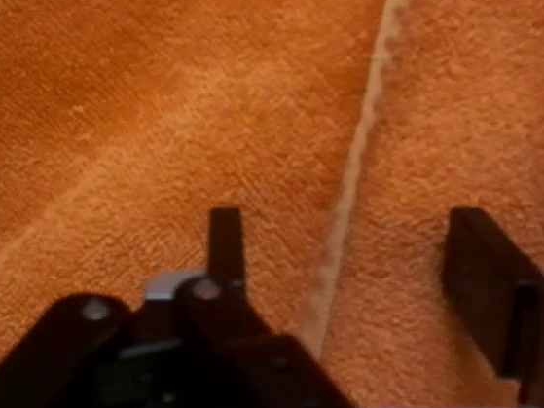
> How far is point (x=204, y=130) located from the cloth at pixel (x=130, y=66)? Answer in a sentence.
That's roughly 3.4 cm.
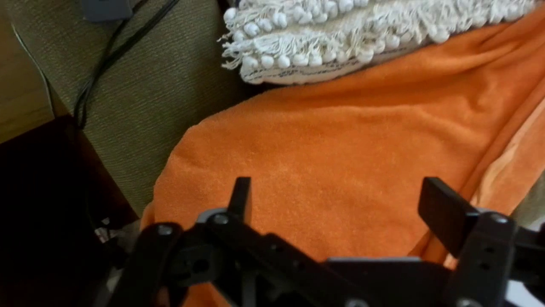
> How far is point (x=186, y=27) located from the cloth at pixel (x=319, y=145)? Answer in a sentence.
That's roughly 21.9 cm.
